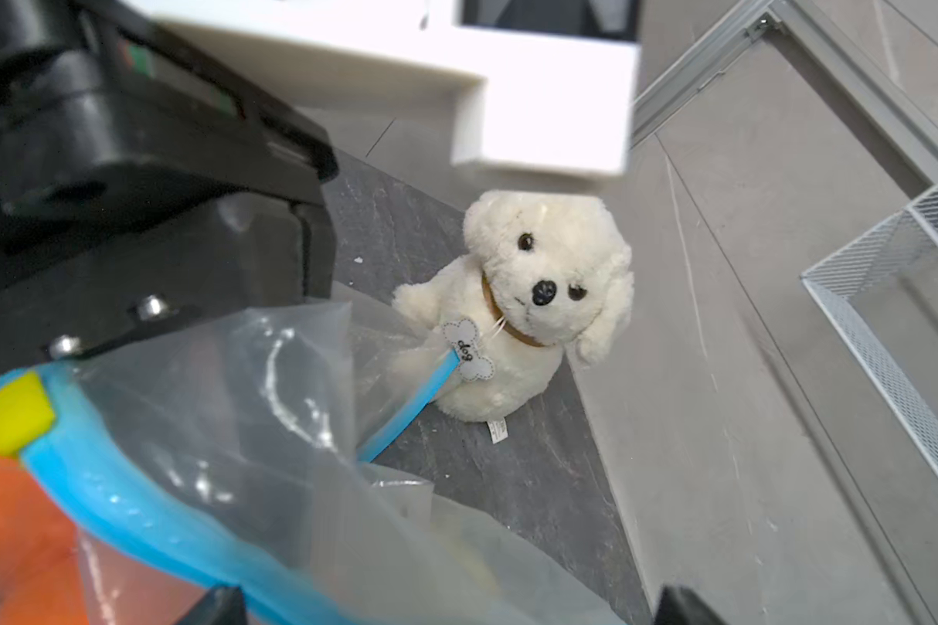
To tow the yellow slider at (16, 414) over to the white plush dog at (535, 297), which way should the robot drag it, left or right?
right
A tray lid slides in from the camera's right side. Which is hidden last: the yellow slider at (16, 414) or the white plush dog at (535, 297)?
the yellow slider
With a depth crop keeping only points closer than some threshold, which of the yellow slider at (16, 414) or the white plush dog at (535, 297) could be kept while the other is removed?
the yellow slider
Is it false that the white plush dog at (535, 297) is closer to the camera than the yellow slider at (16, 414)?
yes
